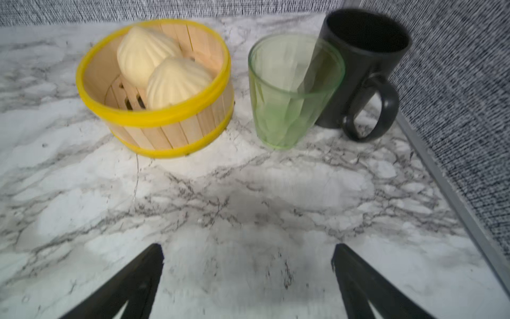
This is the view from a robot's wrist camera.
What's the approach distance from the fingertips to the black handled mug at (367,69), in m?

About 0.123 m.

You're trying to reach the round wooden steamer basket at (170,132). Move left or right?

Left, no doubt.

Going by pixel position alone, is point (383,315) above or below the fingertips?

Point (383,315) appears below the fingertips in the photo.

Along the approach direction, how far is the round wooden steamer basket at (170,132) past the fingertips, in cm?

It's 10.8 cm.

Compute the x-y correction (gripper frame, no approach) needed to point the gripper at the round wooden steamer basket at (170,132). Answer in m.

Move 0.081 m to the left and 0.026 m up.

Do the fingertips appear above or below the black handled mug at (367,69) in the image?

The fingertips appear below the black handled mug at (367,69) in the image.

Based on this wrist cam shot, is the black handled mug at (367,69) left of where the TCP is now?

no

